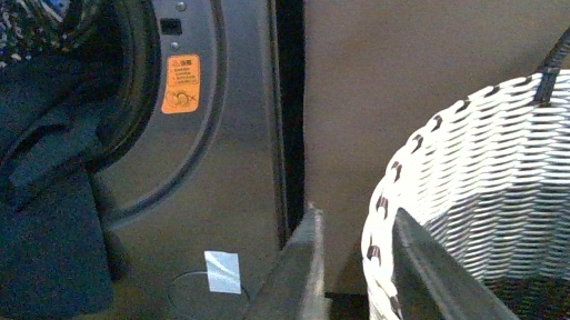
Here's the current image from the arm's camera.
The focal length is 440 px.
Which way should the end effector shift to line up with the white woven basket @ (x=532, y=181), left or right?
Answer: right
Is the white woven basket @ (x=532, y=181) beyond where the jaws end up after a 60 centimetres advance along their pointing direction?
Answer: no
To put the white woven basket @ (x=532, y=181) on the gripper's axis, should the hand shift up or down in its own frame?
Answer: down
